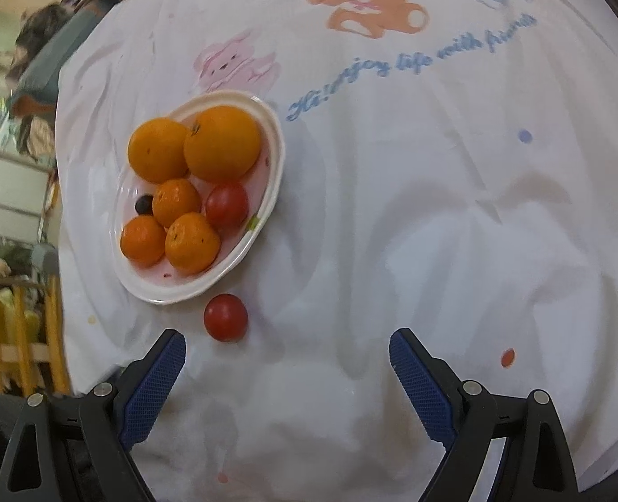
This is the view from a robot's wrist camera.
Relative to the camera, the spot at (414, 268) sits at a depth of 14.5 centimetres.
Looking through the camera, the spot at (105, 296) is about 22.3 centimetres away.
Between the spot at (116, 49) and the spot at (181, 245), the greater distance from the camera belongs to the spot at (116, 49).
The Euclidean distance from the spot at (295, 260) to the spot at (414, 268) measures 7.7 centimetres.
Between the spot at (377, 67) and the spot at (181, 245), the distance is 19.5 centimetres.
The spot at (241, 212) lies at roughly 18.3 centimetres from the camera.
